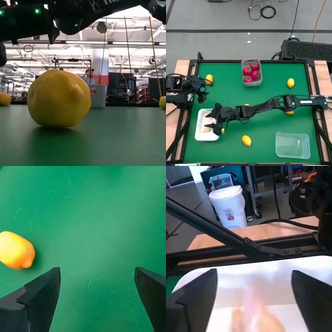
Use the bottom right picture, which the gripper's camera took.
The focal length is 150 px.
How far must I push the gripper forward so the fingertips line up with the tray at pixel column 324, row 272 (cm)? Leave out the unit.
4.5
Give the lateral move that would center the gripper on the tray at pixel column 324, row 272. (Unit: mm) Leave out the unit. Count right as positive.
77
